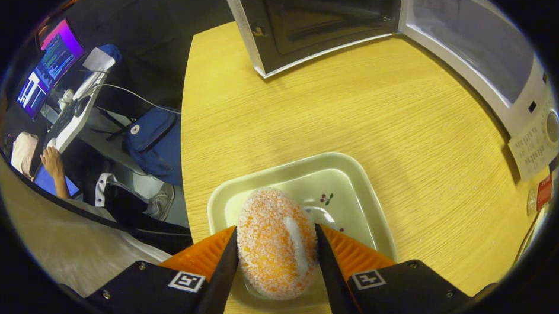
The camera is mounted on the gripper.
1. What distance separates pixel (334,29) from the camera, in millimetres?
Maybe 214 millimetres.
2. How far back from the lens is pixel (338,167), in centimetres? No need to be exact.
18 centimetres, roughly.
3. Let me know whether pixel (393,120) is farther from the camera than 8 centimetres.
yep
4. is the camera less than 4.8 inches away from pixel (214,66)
nope
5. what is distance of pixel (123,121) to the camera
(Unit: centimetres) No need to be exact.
86 centimetres or so.
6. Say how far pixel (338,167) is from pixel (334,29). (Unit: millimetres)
Around 228 millimetres.
